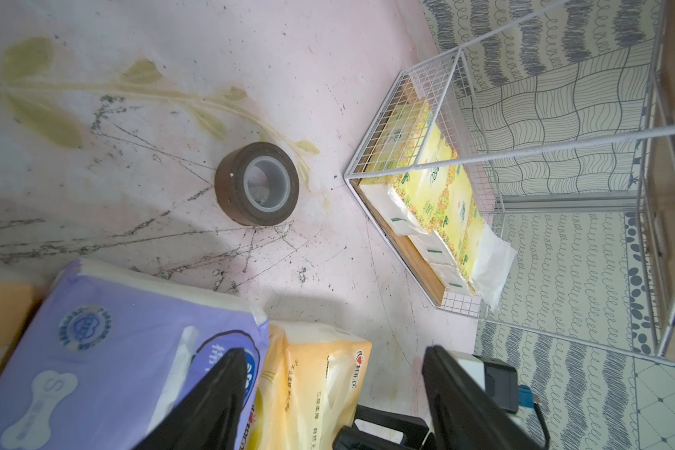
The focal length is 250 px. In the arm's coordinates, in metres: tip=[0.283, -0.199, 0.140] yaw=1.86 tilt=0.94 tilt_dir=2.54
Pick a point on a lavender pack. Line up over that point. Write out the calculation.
Lavender pack: at (107, 350)
Spot straight below the gripper: (247, 321)
Gap right in the image ≈ -0.058 m
Gap up in the image ≈ 0.003 m
Image right, in the arm's axes = (cos(yaw), sin(yaw)) = (cos(1.86), sin(1.86)) = (-0.285, 0.958)
Image up, in the arm's axes = (-sin(yaw), cos(yaw)) = (-0.958, -0.285)
Move = gap right * image right + gap up * image up = -0.058 * (-0.285, 0.958) + 0.003 * (-0.958, -0.285) = (0.014, -0.056) m
Goal = tip + move = (0.283, -0.199) + (0.014, -0.056) = (0.297, -0.255) m
Distance to move = sqrt(0.014^2 + (-0.056)^2) = 0.058 m
Already lined up (within 0.02 m)? 0.058 >= 0.02, so no
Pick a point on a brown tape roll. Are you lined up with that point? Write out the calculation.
Brown tape roll: at (257, 183)
Spot straight below the gripper: (247, 321)
Gap right in the image ≈ 0.024 m
Gap up in the image ≈ 0.080 m
Image right, in the arm's axes = (cos(yaw), sin(yaw)) = (cos(1.86), sin(1.86)) = (-0.285, 0.958)
Image up, in the arm's axes = (-sin(yaw), cos(yaw)) = (-0.958, -0.285)
Move = gap right * image right + gap up * image up = 0.024 * (-0.285, 0.958) + 0.080 * (-0.958, -0.285) = (-0.083, 0.000) m
Goal = tip + move = (0.283, -0.199) + (-0.083, 0.000) = (0.200, -0.199) m
Distance to move = sqrt((-0.083)^2 + 0.000^2) = 0.083 m
Lined up (within 0.02 m)? 0.083 >= 0.02, so no
